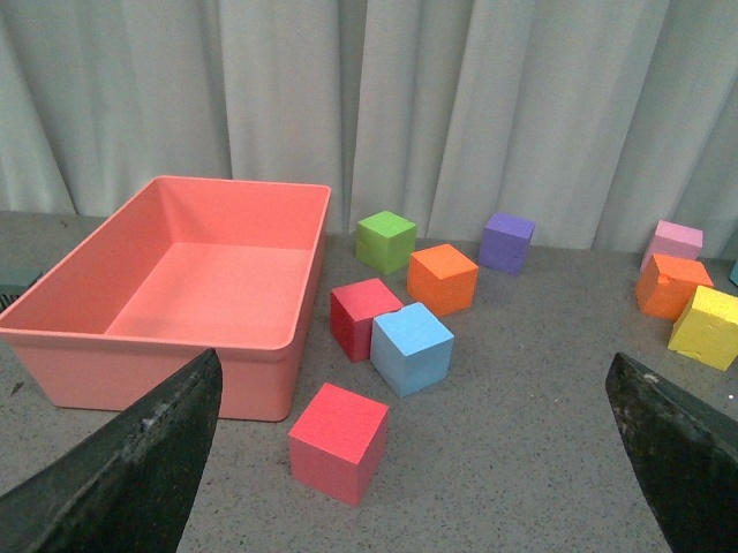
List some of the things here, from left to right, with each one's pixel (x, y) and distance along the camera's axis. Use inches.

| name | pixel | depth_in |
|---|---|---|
| salmon pink plastic bin | [187, 266] | 24.3 |
| pinkish red cube | [337, 446] | 13.1 |
| pinkish red cube | [354, 307] | 18.6 |
| green cube | [385, 241] | 24.0 |
| light blue cube | [412, 349] | 16.6 |
| orange cube | [441, 278] | 20.8 |
| purple cube | [506, 239] | 24.9 |
| gray curtain | [594, 122] | 24.1 |
| orange cube | [667, 285] | 22.1 |
| light pink cube | [670, 239] | 25.1 |
| yellow cube | [706, 332] | 19.9 |

